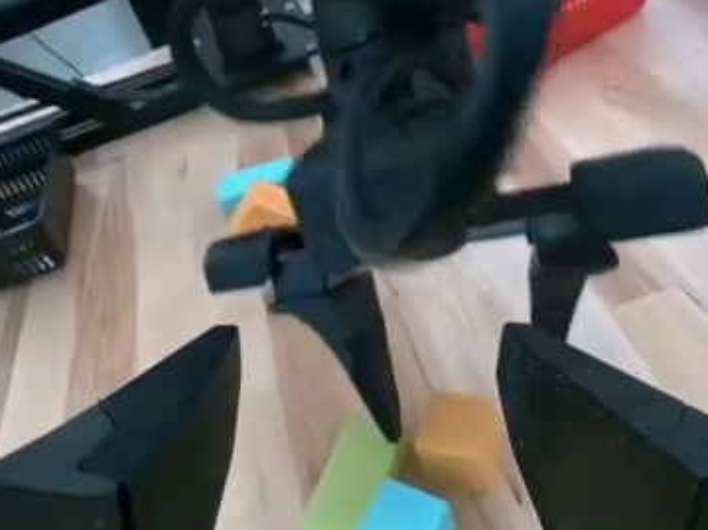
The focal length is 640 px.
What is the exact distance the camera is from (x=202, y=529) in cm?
8.3

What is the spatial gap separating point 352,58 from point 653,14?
393 millimetres

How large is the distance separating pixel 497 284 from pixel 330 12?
0.628 ft

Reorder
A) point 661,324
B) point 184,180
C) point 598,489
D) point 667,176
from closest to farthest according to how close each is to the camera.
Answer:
1. point 598,489
2. point 667,176
3. point 661,324
4. point 184,180

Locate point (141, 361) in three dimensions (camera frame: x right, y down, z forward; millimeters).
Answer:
(-133, 60, 394)

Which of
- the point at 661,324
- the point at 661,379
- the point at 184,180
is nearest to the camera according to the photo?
the point at 661,379

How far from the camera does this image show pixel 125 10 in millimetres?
957

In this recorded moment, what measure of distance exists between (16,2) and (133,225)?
0.58m

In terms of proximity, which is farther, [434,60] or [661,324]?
[661,324]

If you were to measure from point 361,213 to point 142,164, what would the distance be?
1.438ft

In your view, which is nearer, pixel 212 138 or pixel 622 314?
pixel 622 314

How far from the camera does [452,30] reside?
21.6cm

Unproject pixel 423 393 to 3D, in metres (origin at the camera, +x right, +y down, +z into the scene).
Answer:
(0.034, 0.065, 0.330)

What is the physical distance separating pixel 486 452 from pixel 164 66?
557mm

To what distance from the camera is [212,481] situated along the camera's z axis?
0.09 m

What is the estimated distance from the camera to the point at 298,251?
25.6cm

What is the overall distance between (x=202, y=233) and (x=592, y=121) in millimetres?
286

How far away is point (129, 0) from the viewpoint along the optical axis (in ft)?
3.04

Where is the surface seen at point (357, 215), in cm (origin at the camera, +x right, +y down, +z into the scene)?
(0.1, -1.4, 18.0)

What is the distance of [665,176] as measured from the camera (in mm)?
206

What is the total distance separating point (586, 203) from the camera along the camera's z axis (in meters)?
0.21

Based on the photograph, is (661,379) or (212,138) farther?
(212,138)

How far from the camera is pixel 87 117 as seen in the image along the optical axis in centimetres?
58.8
